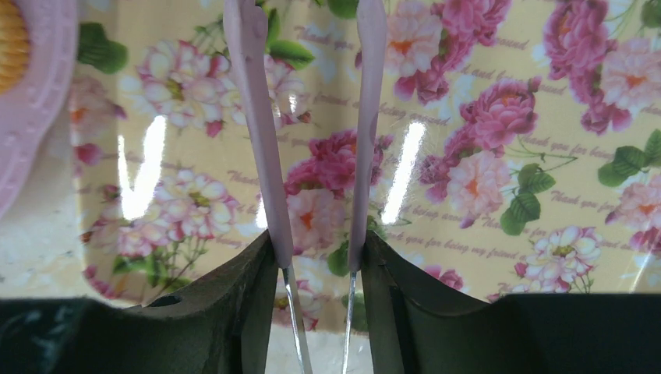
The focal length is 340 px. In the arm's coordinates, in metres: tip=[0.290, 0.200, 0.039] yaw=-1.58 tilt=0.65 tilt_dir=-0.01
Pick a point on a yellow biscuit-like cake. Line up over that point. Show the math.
Yellow biscuit-like cake: at (17, 61)
Spot straight below the gripper: (322, 222)
Gap right in the picture ≈ -0.122 m
Gap up in the picture ≈ 0.071 m
Picture right, in the arm's axes = (cos(yaw), sin(yaw)) = (cos(-1.58), sin(-1.58)) = (-0.009, -1.000)
Picture up, in the arm's axes = (-sin(yaw), cos(yaw)) = (1.000, -0.009)
Move = gap right · picture right + gap up · picture up = -0.122 · (-0.009, -1.000) + 0.071 · (1.000, -0.009) = (0.072, 0.121) m
New position = tip + move = (0.290, 0.200) + (0.072, 0.121) = (0.362, 0.321) m
Length of the move = √(0.072² + 0.121²) = 0.141 m
Lined up already (within 0.02 m)? 0.141 ≥ 0.02, so no
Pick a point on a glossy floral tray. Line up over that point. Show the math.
Glossy floral tray: at (515, 204)
Spot straight below the gripper: (322, 222)
Gap right in the picture ≈ 0.095 m
Gap up in the picture ≈ 0.010 m
Picture right, in the arm's axes = (cos(yaw), sin(yaw)) = (cos(-1.58), sin(-1.58)) = (-0.009, -1.000)
Picture up, in the arm's axes = (-sin(yaw), cos(yaw)) = (1.000, -0.009)
Move = gap right · picture right + gap up · picture up = 0.095 · (-0.009, -1.000) + 0.010 · (1.000, -0.009) = (0.009, -0.095) m
New position = tip + move = (0.290, 0.200) + (0.009, -0.095) = (0.299, 0.105) m
Length of the move = √(0.009² + (-0.095)²) = 0.095 m
Lined up already (within 0.02 m)? 0.095 ≥ 0.02, so no
